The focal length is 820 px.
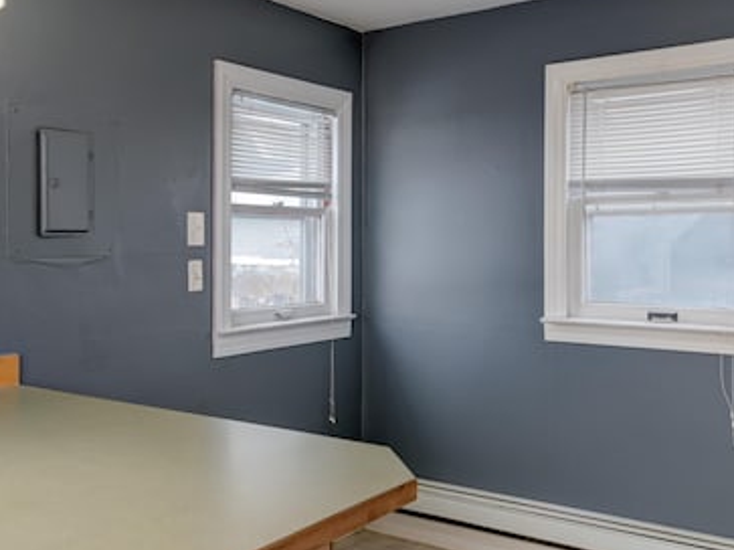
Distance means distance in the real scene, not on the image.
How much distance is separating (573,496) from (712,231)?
48.4 inches

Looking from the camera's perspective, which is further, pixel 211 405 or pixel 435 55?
pixel 435 55

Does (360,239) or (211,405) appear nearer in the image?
(211,405)

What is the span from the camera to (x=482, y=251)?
3727 mm

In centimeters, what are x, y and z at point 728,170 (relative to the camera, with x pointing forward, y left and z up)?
(317, -137, 40)

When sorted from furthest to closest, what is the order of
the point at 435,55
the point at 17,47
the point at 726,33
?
the point at 435,55 > the point at 726,33 > the point at 17,47

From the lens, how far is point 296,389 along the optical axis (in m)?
3.68

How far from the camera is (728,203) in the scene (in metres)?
3.19

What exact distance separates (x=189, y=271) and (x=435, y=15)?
5.50ft

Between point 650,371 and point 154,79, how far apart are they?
2.23m

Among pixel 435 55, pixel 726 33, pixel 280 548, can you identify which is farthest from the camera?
pixel 435 55

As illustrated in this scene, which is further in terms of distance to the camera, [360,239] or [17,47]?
[360,239]

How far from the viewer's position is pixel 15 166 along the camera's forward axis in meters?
2.46

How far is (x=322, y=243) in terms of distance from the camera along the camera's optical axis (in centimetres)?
391

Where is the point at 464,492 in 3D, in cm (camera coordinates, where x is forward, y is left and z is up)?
(379, -44, -99)

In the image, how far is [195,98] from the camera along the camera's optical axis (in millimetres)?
3093

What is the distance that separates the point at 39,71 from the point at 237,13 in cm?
102

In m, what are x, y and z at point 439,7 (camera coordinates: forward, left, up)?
(3.62, -0.32, 1.19)

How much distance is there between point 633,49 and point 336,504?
2.65 meters

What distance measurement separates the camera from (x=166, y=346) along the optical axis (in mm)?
3010

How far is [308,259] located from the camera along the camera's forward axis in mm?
3857

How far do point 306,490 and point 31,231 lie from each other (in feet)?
5.16

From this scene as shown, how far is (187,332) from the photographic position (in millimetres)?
3092
